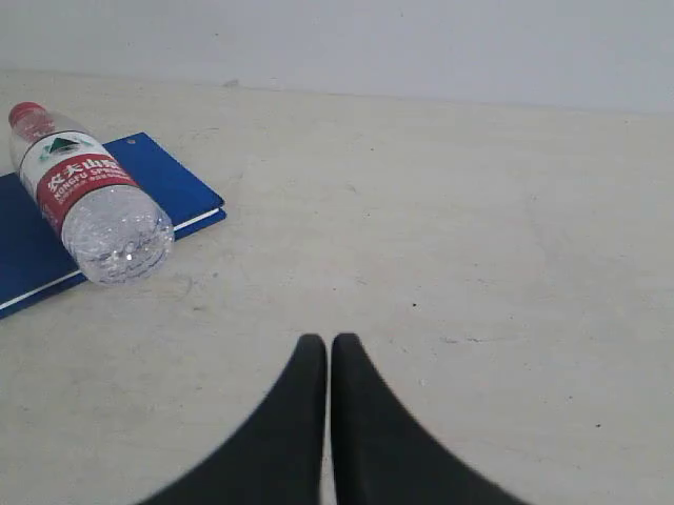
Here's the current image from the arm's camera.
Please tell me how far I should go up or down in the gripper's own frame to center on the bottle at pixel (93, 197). 0.8 inches down.
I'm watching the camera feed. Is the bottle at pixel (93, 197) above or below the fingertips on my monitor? Above.
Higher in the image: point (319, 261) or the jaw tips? Point (319, 261).
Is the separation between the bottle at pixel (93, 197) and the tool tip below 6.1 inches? No.
